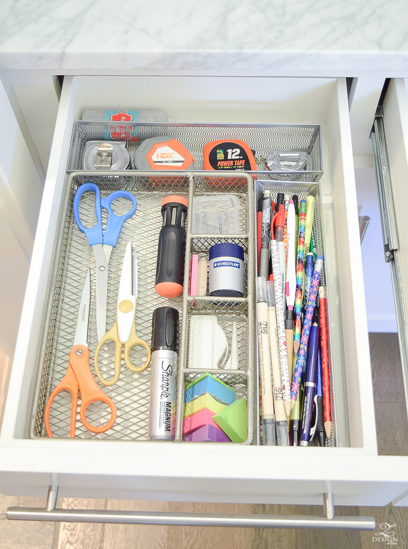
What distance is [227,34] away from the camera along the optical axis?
2.18 feet

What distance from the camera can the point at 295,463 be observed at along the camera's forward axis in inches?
17.6

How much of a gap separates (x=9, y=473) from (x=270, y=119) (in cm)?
64

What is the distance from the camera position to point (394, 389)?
4.46ft

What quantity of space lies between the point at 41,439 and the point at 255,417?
24 cm

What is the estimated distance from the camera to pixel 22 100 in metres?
0.74

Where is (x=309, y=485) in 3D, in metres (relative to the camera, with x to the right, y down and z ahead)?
(0.11, 0.21, 0.47)

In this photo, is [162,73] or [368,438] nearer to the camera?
[368,438]

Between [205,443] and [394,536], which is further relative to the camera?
[394,536]

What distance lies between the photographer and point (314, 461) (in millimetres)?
446

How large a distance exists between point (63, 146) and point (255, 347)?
0.40 metres

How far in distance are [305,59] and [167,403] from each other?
51 centimetres

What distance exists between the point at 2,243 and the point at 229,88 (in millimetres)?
441

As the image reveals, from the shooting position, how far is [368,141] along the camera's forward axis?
0.80m

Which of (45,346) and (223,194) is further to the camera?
(223,194)

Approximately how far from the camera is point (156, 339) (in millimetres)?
584

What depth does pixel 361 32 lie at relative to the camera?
657mm

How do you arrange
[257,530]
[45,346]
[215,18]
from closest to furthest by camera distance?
1. [45,346]
2. [215,18]
3. [257,530]

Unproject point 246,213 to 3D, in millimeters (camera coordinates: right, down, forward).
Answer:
(66, -96, 720)

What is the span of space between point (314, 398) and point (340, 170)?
1.05ft

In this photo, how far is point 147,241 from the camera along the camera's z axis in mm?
709

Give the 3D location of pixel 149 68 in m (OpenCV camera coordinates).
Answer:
(-0.08, -0.30, 0.67)

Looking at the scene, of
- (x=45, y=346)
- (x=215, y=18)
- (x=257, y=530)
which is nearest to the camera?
(x=45, y=346)
